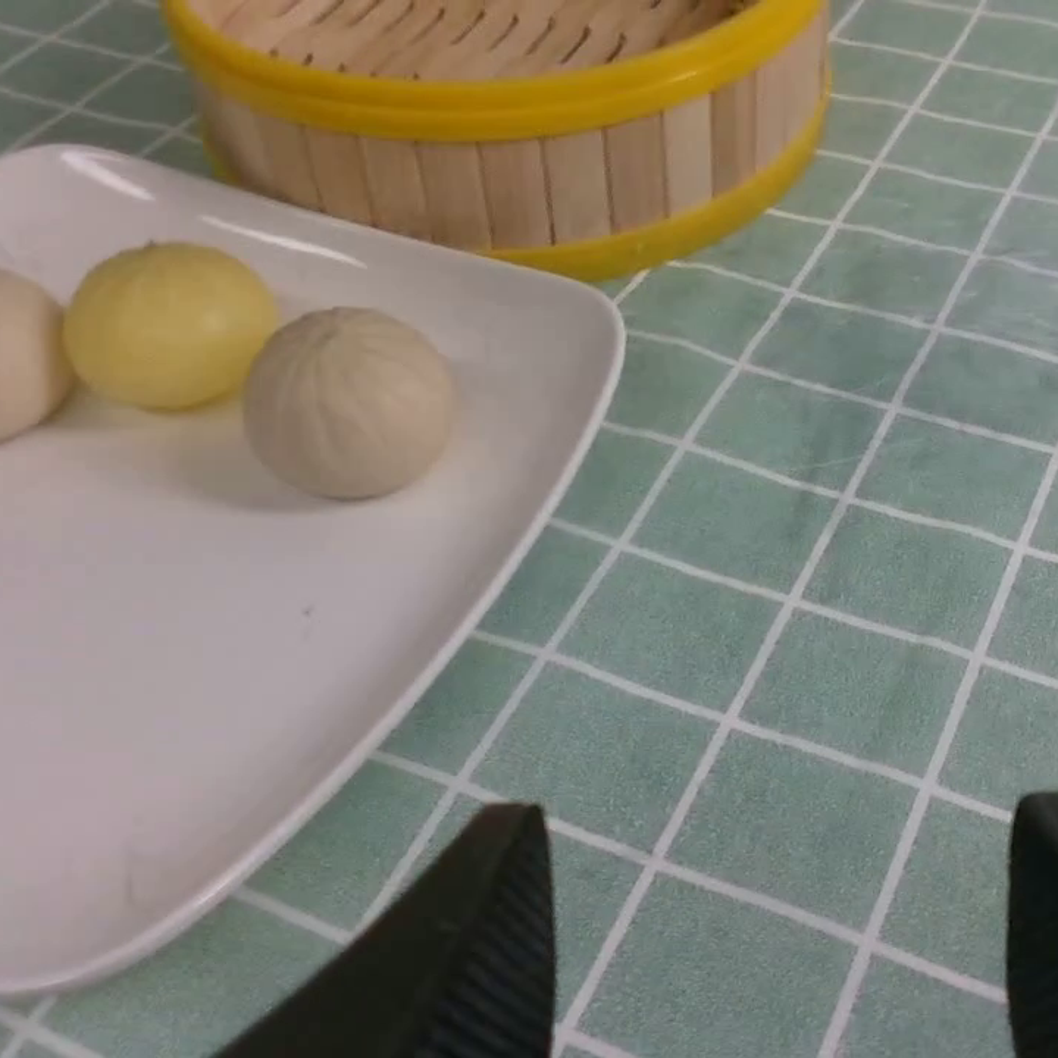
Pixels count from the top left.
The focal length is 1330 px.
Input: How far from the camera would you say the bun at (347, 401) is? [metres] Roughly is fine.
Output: 0.32 metres
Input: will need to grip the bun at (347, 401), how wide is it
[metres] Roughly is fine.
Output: 0.05 metres
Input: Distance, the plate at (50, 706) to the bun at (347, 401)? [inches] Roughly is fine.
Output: 4 inches
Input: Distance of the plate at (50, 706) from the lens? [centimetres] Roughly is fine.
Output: 31 centimetres
